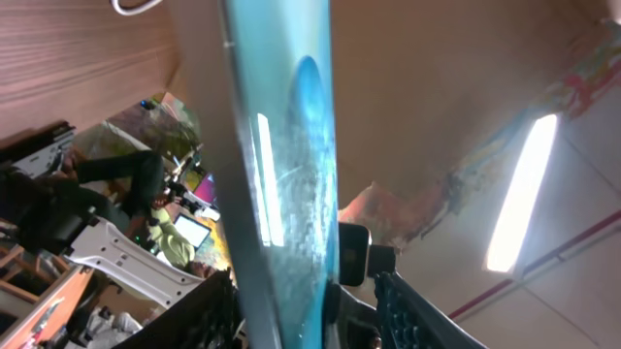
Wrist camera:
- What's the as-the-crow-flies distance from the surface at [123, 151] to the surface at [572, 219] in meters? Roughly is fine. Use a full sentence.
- Going straight from the surface at [123, 151] to the surface at [572, 219] covers 3.0 meters.
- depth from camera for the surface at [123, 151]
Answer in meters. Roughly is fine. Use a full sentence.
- The z-distance from the camera to the surface at [123, 151] is 2.1 meters.
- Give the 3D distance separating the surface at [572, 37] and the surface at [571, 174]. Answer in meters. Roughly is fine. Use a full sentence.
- The surface at [572, 37] and the surface at [571, 174] are 1.7 meters apart.
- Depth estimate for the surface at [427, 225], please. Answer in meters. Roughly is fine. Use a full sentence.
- The depth of the surface at [427, 225] is 2.6 meters.
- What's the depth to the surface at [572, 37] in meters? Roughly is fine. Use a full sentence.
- The distance between the camera and the surface at [572, 37] comes out to 0.7 meters.
